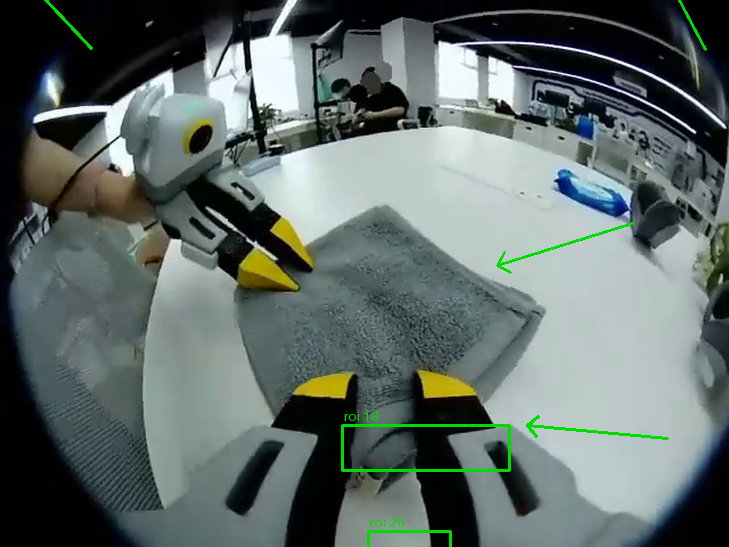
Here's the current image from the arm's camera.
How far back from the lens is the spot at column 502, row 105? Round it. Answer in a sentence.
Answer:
It's roughly 259 centimeters from the lens.
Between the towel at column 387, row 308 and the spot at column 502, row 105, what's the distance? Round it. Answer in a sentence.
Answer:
I get 387 centimeters.
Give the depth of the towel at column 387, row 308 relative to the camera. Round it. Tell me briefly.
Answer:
About 15 centimeters.
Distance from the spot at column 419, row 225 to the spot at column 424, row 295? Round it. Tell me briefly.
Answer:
Approximately 16 centimeters.
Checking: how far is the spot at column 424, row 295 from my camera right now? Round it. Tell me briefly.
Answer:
Depth: 15 centimeters.
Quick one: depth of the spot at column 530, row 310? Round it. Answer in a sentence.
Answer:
The depth is 12 centimeters.
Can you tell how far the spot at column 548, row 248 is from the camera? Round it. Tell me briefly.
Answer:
Roughly 23 centimeters.
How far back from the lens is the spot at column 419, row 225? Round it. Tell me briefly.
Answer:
Close to 29 centimeters.
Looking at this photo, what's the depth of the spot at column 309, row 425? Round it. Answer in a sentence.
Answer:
The camera is 7 centimeters from the spot at column 309, row 425.
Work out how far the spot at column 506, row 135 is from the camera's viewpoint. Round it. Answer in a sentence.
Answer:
It's about 247 centimeters away.
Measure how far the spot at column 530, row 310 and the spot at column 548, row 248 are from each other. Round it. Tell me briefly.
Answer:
Looks like 16 centimeters.
